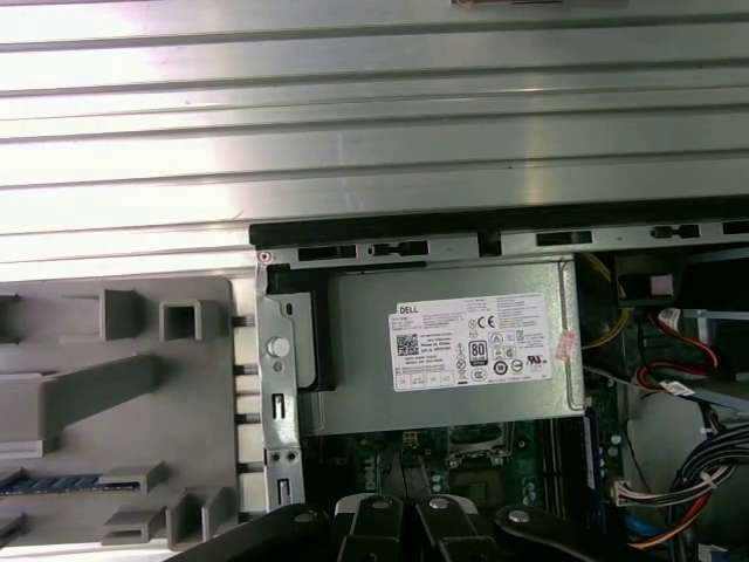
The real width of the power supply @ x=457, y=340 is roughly three inches.
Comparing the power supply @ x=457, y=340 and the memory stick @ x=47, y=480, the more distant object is the memory stick.
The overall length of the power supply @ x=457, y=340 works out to five inches.
